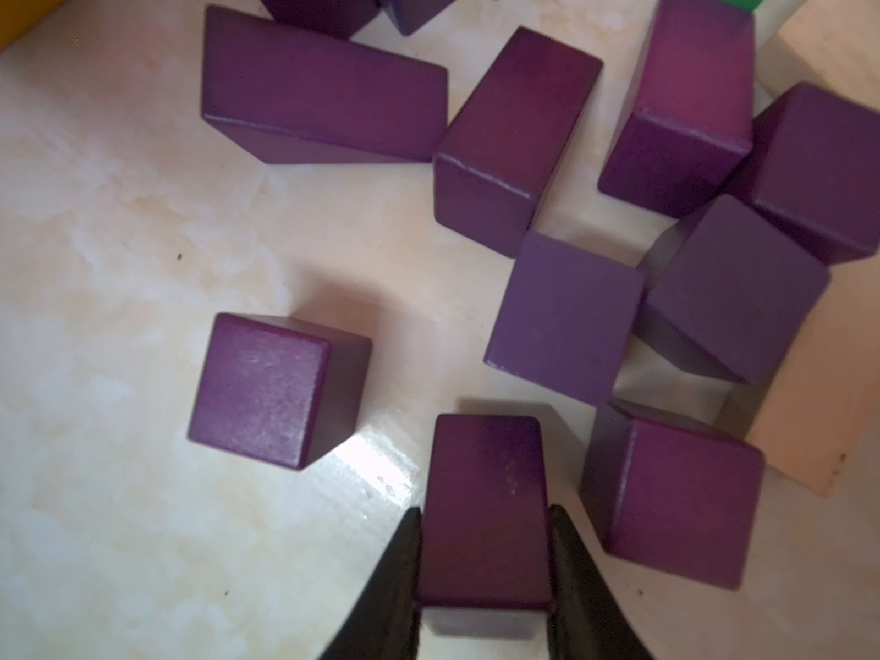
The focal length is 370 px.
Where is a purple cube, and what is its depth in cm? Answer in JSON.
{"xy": [501, 149], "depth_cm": 9.6}
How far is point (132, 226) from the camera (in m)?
0.121
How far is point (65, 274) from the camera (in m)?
0.121
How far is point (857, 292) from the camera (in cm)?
9.4
